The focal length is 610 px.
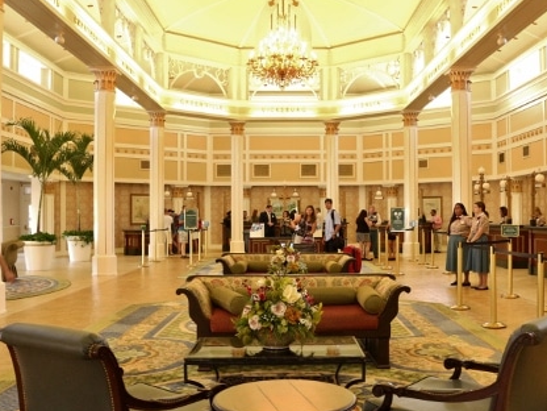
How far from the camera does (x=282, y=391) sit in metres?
3.09

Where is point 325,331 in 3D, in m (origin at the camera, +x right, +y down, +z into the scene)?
(0.48, 1.16, 5.66)

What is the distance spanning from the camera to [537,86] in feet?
54.6

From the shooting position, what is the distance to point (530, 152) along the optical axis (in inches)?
676

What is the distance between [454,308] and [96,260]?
803 centimetres

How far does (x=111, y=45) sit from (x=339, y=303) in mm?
9588

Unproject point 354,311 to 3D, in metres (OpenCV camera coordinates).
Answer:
(0.76, 0.99, 5.69)

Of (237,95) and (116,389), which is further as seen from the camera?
(237,95)

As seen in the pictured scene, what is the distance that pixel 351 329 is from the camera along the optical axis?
220 inches

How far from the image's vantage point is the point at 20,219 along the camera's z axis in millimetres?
21590

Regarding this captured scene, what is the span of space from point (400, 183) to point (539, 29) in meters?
8.24

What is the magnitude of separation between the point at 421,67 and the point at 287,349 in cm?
1389

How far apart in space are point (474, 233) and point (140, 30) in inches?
415

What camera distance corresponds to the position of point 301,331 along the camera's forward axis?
4478 mm

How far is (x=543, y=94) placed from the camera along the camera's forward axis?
16.2 m

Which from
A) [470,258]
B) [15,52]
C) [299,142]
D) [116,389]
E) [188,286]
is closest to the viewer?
[116,389]

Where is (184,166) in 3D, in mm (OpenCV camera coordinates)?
(-3299, -1448, 23088)

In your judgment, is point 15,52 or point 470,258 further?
point 15,52

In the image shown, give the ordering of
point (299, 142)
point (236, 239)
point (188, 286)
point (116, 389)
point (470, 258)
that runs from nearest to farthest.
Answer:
point (116, 389)
point (188, 286)
point (470, 258)
point (236, 239)
point (299, 142)

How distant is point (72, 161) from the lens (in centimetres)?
1745

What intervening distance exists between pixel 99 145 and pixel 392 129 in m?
12.5

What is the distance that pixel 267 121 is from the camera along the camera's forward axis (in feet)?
73.0
